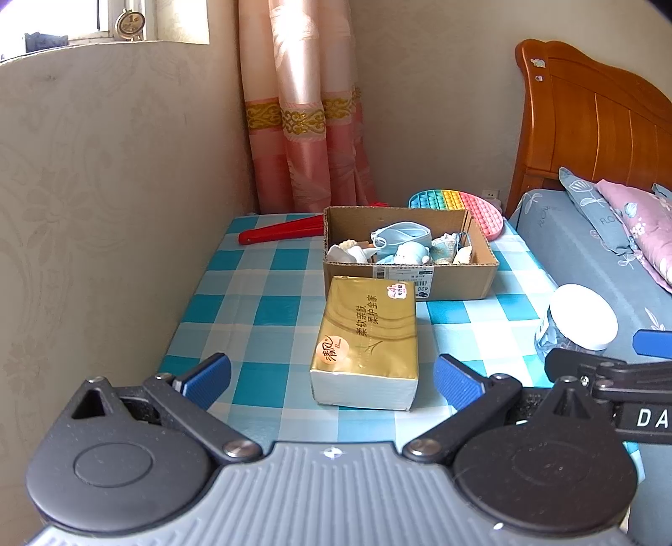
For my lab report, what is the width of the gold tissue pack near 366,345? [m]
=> roughly 0.092 metres
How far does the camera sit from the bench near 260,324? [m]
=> roughly 0.389 metres
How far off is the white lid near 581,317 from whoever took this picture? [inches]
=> roughly 10.6 inches
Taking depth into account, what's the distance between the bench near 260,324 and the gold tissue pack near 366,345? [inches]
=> roughly 6.5 inches
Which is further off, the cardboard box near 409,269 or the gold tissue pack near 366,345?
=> the cardboard box
